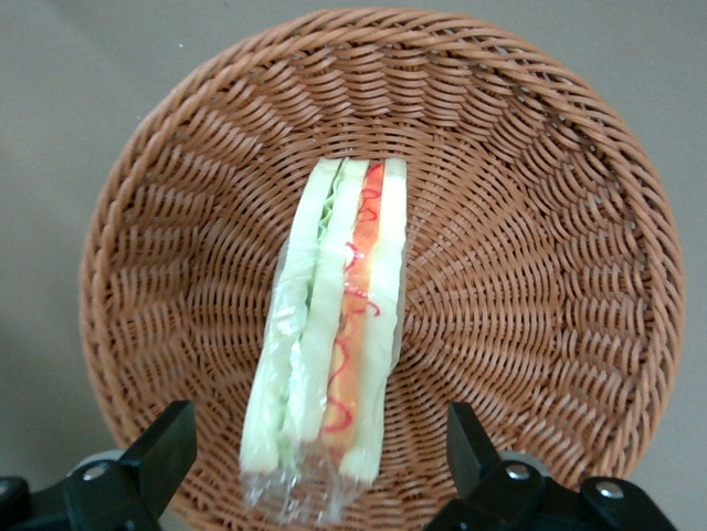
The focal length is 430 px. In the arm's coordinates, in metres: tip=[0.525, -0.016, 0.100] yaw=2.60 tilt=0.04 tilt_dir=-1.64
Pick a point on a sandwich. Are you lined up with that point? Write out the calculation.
Sandwich: pixel (341, 321)
Spot straight below the gripper: (324, 408)
Error right in the picture ≈ 0.007 m
Error up in the picture ≈ 0.033 m
Picture right, in the arm's axes = (cos(yaw), sin(yaw)) = (cos(2.60), sin(2.60)) = (-0.857, 0.516)
Picture up, in the arm's axes = (-sin(yaw), cos(yaw)) = (-0.516, -0.857)
Move = error right × picture right + error up × picture up = 0.007 × (-0.857, 0.516) + 0.033 × (-0.516, -0.857) = (-0.023, -0.025) m
Target = tip + move = (0.525, -0.016) + (-0.023, -0.025) = (0.502, -0.041) m
Distance to move = √((-0.023)² + (-0.025)²) = 0.034 m
Lined up (within 0.02 m)? 0.034 ≥ 0.02, so no
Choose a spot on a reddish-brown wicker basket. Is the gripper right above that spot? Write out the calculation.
Reddish-brown wicker basket: pixel (552, 221)
Spot straight below the gripper: (324, 408)
Error right in the picture ≈ 0.121 m
Error up in the picture ≈ 0.069 m
Picture right, in the arm's axes = (cos(yaw), sin(yaw)) = (cos(2.60), sin(2.60)) = (-0.857, 0.516)
Picture up, in the arm's axes = (-sin(yaw), cos(yaw)) = (-0.516, -0.857)
Move = error right × picture right + error up × picture up = 0.121 × (-0.857, 0.516) + 0.069 × (-0.516, -0.857) = (-0.139, 0.003) m
Target = tip + move = (0.525, -0.016) + (-0.139, 0.003) = (0.386, -0.013) m
Distance to move = √((-0.139)² + 0.003²) = 0.139 m
Lined up (within 0.02 m)? 0.139 ≥ 0.02, so no
